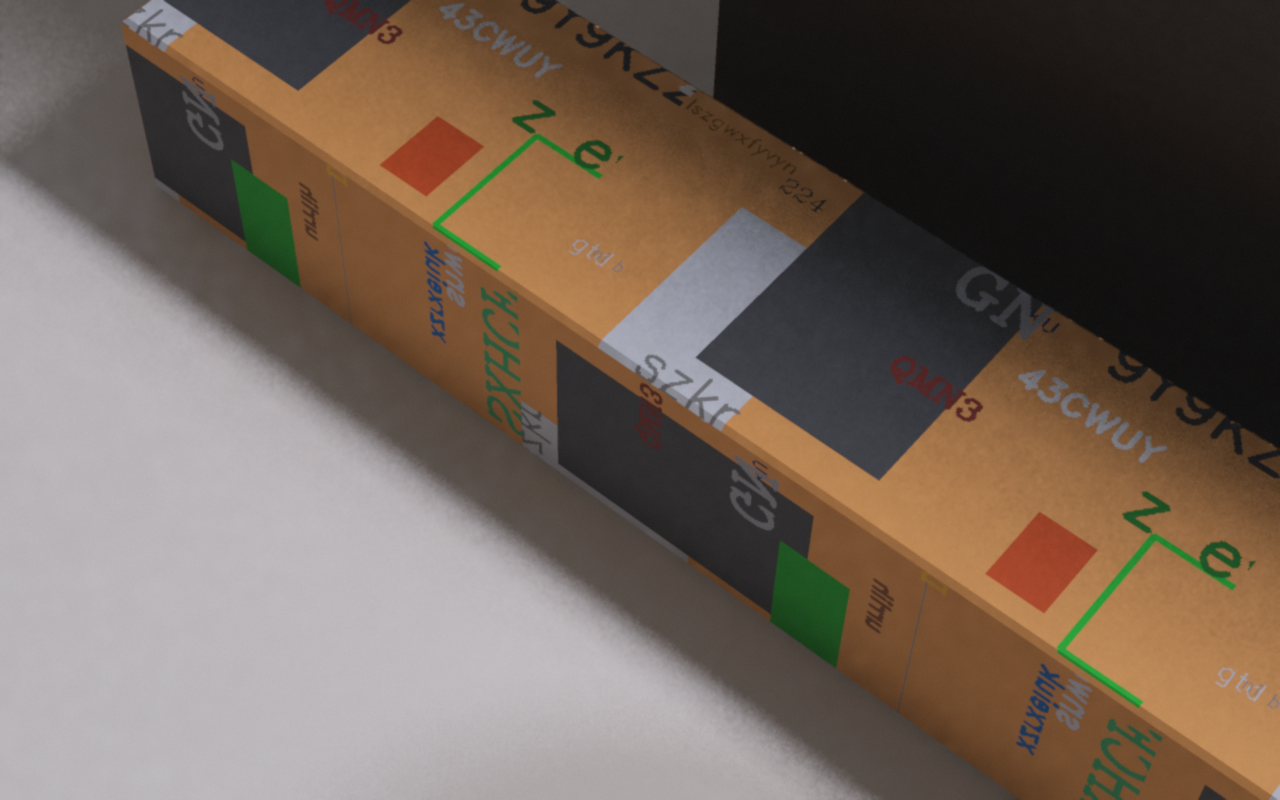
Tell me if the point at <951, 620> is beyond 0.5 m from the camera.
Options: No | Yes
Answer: No
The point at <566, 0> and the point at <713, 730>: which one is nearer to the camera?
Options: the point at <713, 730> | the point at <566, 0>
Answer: the point at <713, 730>
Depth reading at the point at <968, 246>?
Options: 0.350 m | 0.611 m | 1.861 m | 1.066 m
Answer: 0.350 m
